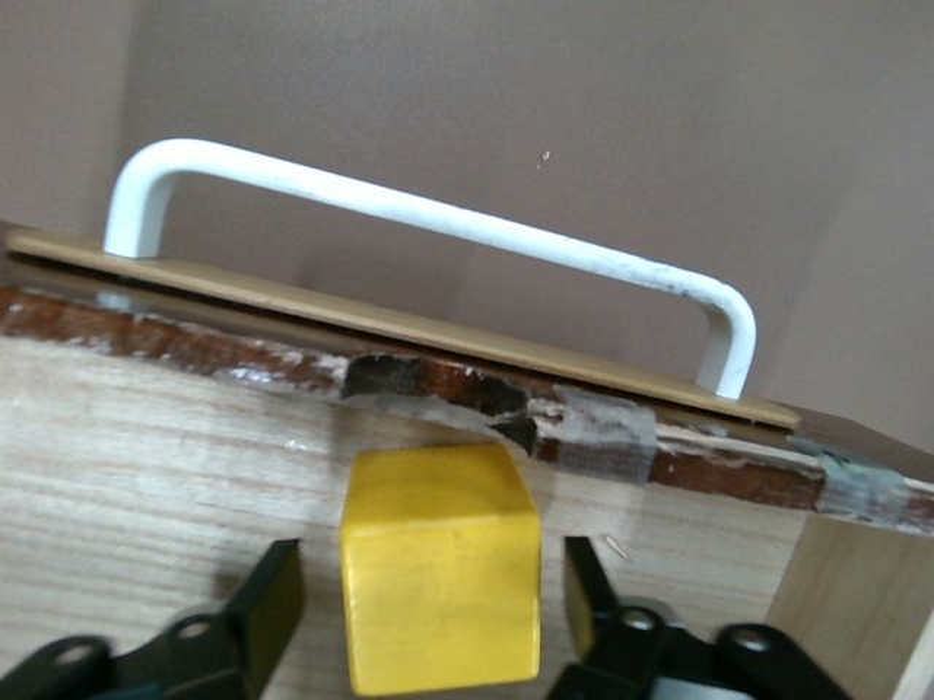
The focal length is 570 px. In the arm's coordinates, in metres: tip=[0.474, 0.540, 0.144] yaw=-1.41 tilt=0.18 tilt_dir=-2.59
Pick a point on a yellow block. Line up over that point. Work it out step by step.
Yellow block: pixel (441, 568)
Going straight down, the gripper lands at: (433, 557)
Error right in the image ≈ 0.002 m
Error up in the image ≈ 0.015 m
Image right, in the arm's axes = (cos(yaw), sin(yaw)) = (cos(-1.41), sin(-1.41)) = (0.160, -0.987)
Image up, in the arm's axes = (-sin(yaw), cos(yaw)) = (0.987, 0.160)
Move = error right × image right + error up × image up = 0.002 × (0.160, -0.987) + 0.015 × (0.987, 0.160) = (0.015, 0.000) m
Target = tip + move = (0.474, 0.540) + (0.015, 0.000) = (0.489, 0.540) m
Distance to move = √(0.015² + 0.000²) = 0.015 m
Lined up before the move (within 0.02 m)? 0.015 < 0.02, so yes
